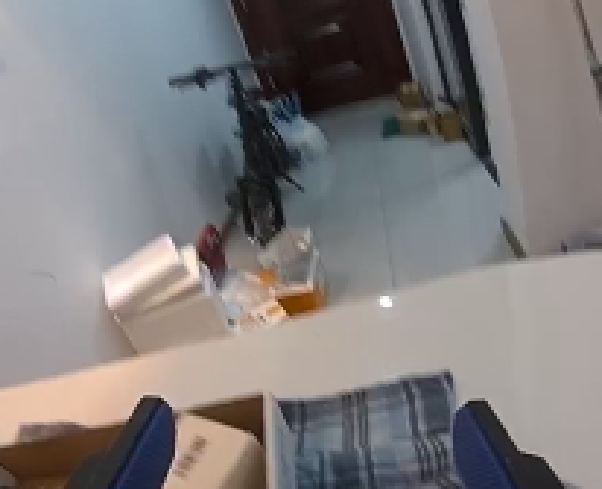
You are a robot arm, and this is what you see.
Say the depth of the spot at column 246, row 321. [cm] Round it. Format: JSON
{"answer_cm": 147}
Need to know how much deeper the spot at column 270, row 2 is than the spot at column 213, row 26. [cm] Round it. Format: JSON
{"answer_cm": 50}
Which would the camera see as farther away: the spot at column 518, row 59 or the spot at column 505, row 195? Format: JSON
{"answer": "spot at column 505, row 195"}
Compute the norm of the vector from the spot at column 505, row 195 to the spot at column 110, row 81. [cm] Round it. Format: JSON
{"answer_cm": 149}
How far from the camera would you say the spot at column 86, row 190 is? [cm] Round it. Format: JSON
{"answer_cm": 143}
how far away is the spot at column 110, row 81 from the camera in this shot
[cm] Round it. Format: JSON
{"answer_cm": 167}
